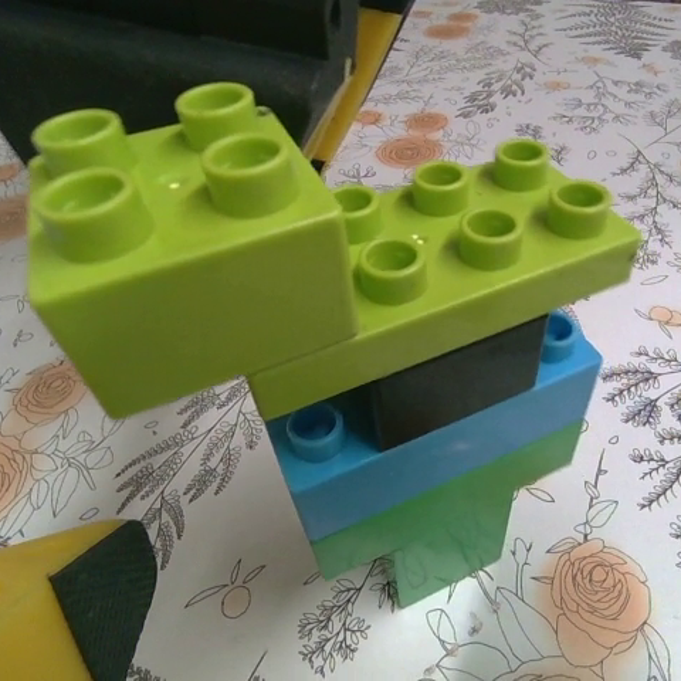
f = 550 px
Input: What lateral direction should the gripper take to approach the light green lego brick located at x=192, y=266?
Output: Left.
Input: Horizontally in the photo, is the path from the light green lego brick located at x=192, y=266 to the black block located at x=468, y=379 to the right or to the left?
Output: Right.
Input: Ignoring left and right, is the light green lego brick located at x=192, y=266 up or down from the black block located at x=468, y=379 in the picture?
Output: Up.
